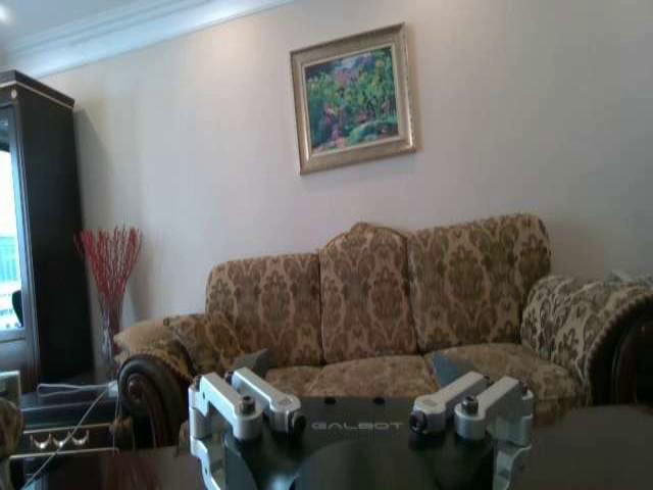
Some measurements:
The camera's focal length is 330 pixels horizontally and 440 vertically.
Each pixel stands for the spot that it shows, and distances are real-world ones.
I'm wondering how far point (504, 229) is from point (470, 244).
0.19 m
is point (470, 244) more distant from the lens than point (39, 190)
no
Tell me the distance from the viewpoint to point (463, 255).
1.82 m
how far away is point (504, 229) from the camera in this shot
1.81 m
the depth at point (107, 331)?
2.30 m
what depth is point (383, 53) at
2.21 m
